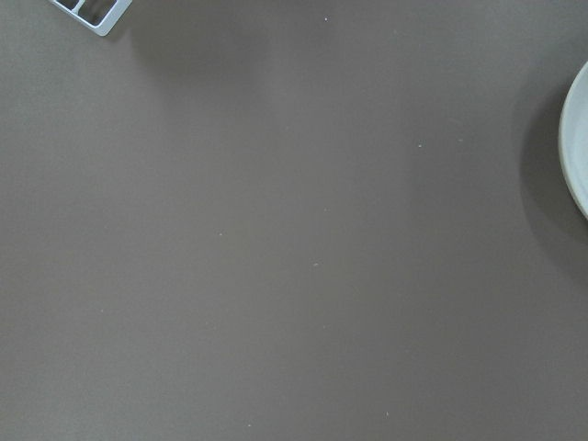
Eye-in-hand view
What's the depth to the spot at [528, 222]?
A. 73.1 in
B. 14.0 in
C. 24.3 in
D. 42.1 in
Answer:
B. 14.0 in
The spot at [109, 209] is less than 6 in from camera, true?
A. No
B. Yes
Answer:
A. No
How far back from the lens is the spot at [205, 179]?
A. 27.6 in
B. 13.8 in
C. 3.5 in
D. 6.9 in
Answer:
B. 13.8 in
In three-dimensional space, how far apart are the spot at [205, 179] and the spot at [101, 25]?
A. 4.2 in
B. 6.0 in
Answer:
B. 6.0 in
